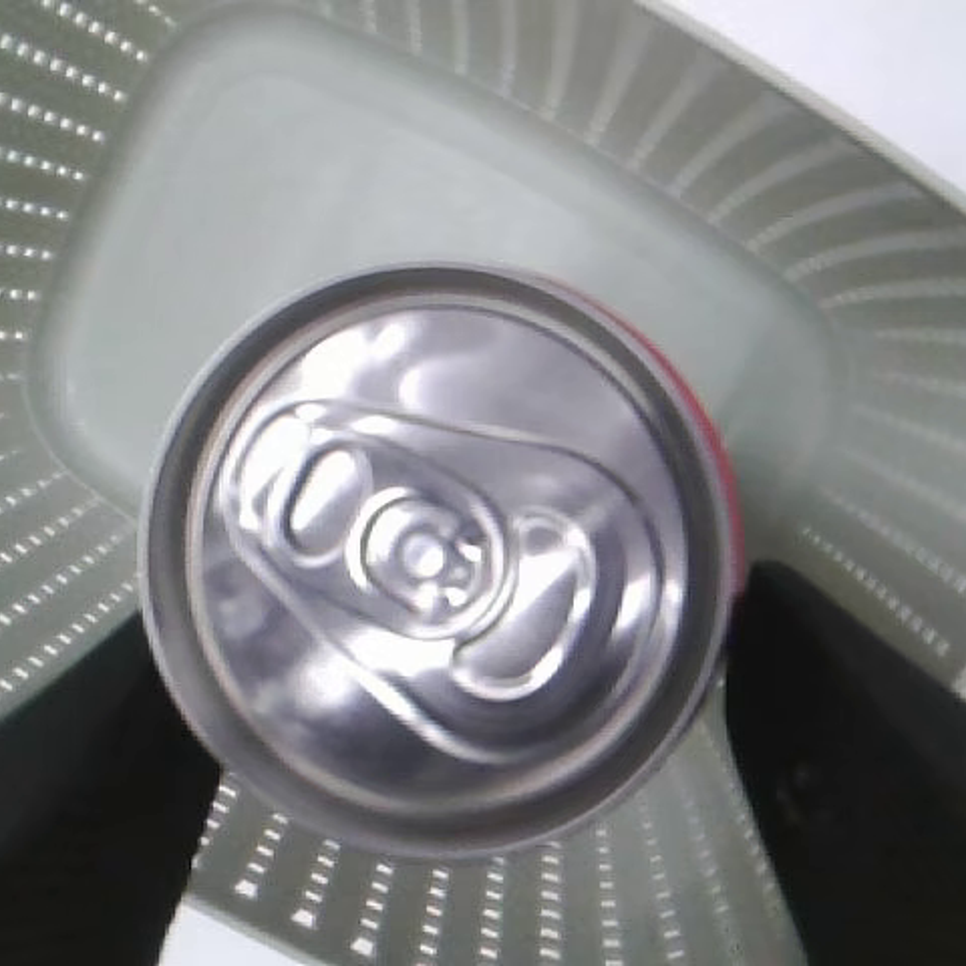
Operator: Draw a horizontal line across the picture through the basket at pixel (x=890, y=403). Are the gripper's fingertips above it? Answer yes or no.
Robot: No.
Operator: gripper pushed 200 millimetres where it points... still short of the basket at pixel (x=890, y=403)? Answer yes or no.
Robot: no
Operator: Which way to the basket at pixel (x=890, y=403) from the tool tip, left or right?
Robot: The basket at pixel (x=890, y=403)? right.
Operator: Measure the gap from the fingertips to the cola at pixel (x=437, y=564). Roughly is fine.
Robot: Looks like 1 inch.
